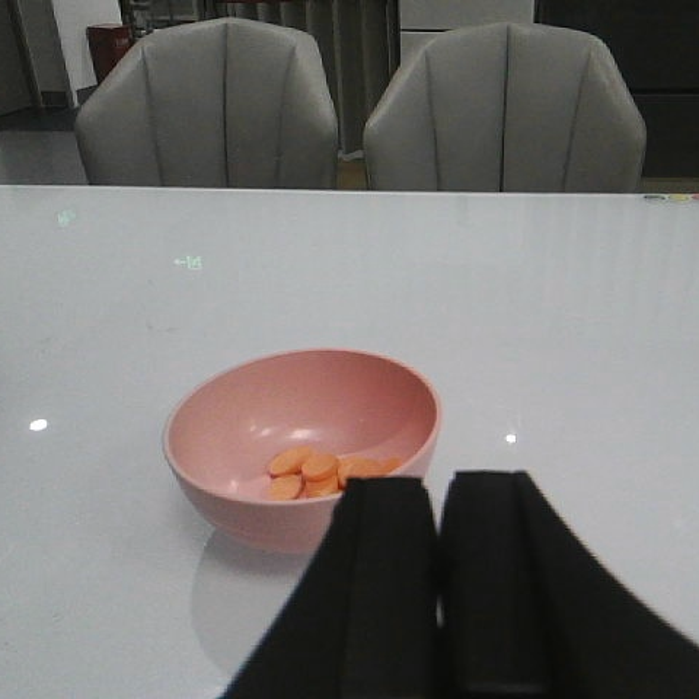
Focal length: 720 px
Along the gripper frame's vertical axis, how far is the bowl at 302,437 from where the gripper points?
Go 13.3 cm down.
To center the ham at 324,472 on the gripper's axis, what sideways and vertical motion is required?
Go 5.5 cm left and 12.8 cm down.
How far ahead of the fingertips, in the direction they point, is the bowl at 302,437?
Around 27.2 cm forward.
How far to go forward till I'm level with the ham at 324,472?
Something like 22.5 cm.
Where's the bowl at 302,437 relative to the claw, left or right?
Hmm, left.
